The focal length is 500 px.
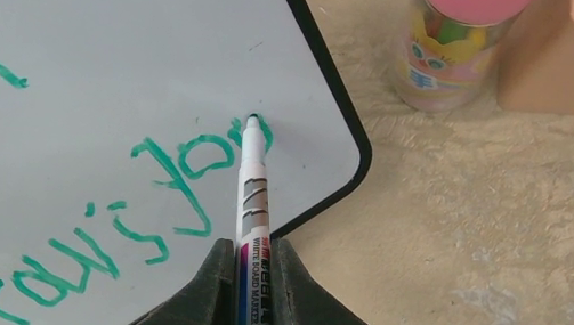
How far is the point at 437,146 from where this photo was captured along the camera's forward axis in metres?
0.265

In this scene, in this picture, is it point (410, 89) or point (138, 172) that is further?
point (410, 89)

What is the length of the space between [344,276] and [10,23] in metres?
0.185

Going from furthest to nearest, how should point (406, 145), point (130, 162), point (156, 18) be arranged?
point (406, 145)
point (130, 162)
point (156, 18)

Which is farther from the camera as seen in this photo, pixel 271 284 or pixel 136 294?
pixel 136 294

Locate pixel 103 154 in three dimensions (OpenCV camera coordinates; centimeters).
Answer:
(-6.6, -0.3, 17.6)

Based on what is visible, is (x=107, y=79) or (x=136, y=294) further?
(x=136, y=294)

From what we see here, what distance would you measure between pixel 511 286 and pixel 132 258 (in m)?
0.181

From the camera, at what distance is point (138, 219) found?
0.198 meters

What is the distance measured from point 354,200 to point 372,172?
0.018 meters

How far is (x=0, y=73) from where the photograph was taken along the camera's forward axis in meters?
0.150

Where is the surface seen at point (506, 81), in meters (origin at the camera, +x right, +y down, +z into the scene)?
(0.107, -0.039, 0.252)

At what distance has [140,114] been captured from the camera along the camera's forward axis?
0.565 feet

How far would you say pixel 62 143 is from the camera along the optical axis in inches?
6.64

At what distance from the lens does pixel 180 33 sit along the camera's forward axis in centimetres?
16.1

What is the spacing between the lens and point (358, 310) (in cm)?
24.9

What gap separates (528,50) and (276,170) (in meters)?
0.121

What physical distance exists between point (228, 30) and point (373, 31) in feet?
0.460

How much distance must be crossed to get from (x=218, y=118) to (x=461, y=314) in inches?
6.12

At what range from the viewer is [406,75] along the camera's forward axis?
24.0cm

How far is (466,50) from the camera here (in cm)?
20.2

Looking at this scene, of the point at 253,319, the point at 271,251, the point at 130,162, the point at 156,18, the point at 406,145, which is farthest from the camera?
the point at 406,145

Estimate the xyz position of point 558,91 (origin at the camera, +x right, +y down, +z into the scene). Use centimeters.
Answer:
(12.5, -3.2, 23.7)
